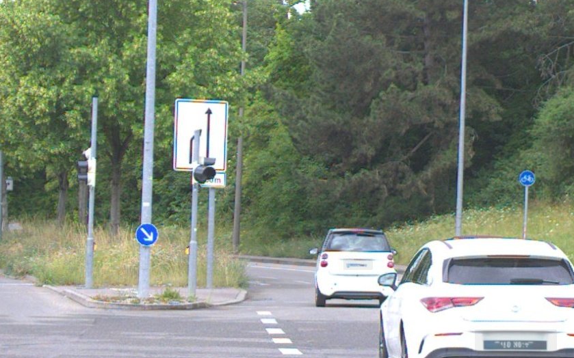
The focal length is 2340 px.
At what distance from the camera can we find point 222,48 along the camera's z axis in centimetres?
6255

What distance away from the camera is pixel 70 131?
62.4m

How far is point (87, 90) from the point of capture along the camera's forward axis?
2402 inches

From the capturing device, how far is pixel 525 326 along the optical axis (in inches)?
785

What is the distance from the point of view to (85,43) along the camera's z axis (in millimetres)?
61810

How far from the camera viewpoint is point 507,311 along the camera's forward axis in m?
20.0

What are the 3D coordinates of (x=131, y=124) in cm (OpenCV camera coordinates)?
(-424, -147, 6362)

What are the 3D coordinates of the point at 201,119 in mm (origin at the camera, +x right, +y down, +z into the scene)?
(-1947, -1340, 53335)

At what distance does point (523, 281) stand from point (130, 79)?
4125 cm

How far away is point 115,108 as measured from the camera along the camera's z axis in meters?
52.3

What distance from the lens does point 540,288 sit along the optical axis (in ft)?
65.9

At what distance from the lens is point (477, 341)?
65.8ft

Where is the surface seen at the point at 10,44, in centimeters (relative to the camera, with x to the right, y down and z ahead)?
(-823, -399, 6982)
